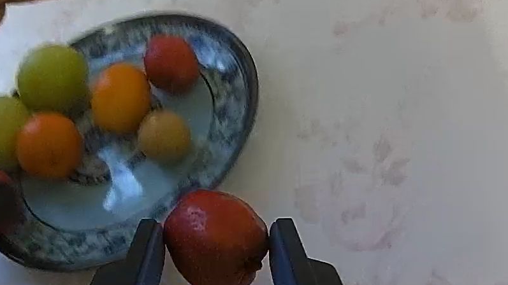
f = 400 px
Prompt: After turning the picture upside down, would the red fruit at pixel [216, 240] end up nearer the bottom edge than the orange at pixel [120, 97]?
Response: no

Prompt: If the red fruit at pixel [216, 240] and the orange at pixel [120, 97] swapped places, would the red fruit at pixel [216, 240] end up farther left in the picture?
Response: yes

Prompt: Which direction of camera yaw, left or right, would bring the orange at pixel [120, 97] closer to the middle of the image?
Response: left

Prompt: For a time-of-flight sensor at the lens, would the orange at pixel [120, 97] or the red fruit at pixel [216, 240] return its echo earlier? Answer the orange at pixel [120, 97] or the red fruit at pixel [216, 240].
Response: the red fruit

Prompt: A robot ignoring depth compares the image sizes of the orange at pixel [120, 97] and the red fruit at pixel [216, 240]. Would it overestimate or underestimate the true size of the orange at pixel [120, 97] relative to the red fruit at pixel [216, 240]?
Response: underestimate

